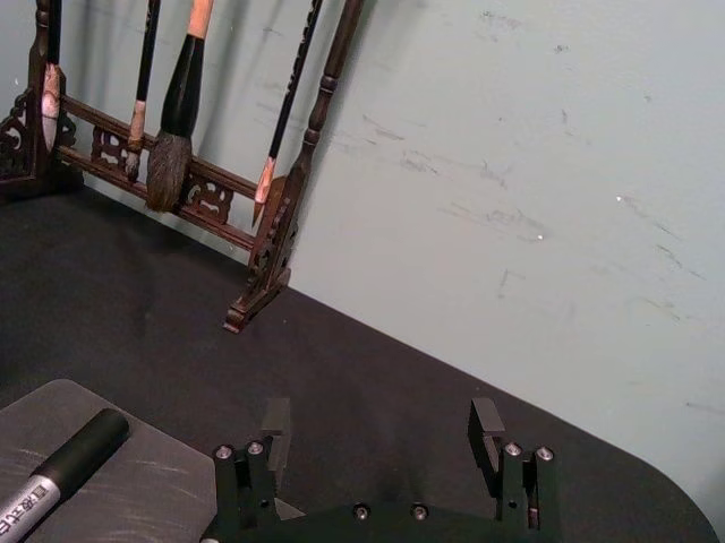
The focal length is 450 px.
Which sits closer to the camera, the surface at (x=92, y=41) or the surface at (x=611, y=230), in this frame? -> surface at (x=611, y=230)
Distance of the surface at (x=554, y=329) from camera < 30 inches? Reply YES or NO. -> YES
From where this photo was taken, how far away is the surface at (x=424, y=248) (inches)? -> 15.6
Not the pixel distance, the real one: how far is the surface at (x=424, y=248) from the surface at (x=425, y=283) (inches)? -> 1.3
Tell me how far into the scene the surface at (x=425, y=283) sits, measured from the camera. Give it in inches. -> 16.0
